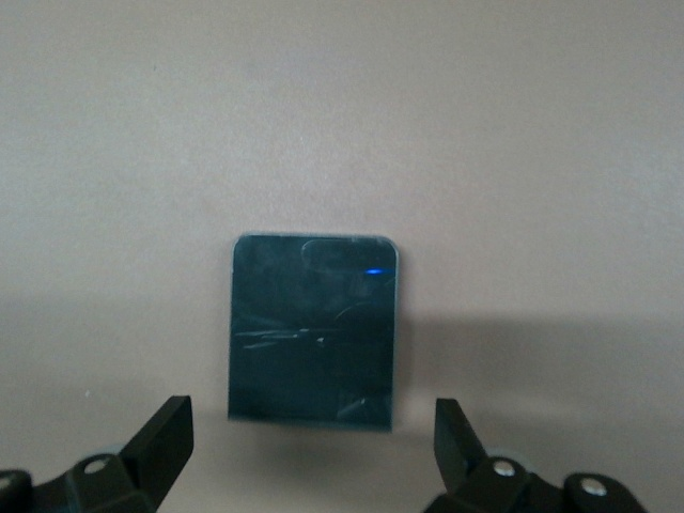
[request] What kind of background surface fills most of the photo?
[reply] a plain beige surface
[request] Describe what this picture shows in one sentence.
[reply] A dark, glossy item with scuff marks and a small blue glow sits against a plain beige surface, with two black gripper fingers at the bottom of the view.
[request] How far is the spot at (343, 107) away from the spot at (311, 331)?
[reply] Looks like 4.1 in.
[request] does the camera sit more than 5 in from the spot at (343, 107)
[reply] Yes
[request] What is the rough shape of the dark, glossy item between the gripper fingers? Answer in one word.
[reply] square
